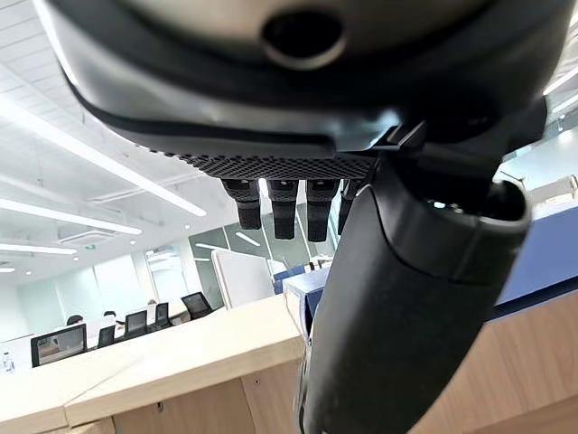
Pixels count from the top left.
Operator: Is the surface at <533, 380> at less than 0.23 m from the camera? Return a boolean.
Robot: False
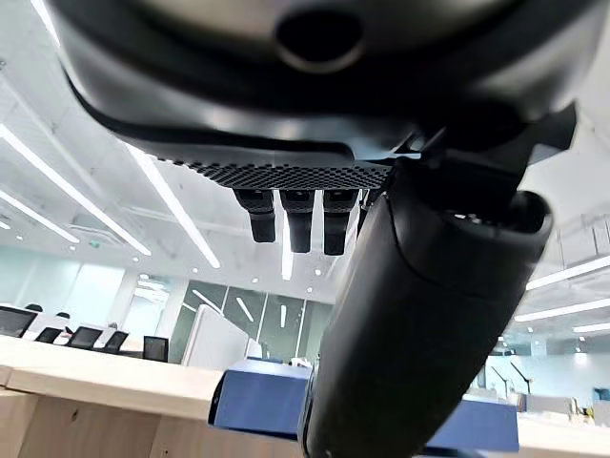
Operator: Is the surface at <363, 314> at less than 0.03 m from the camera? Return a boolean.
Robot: False
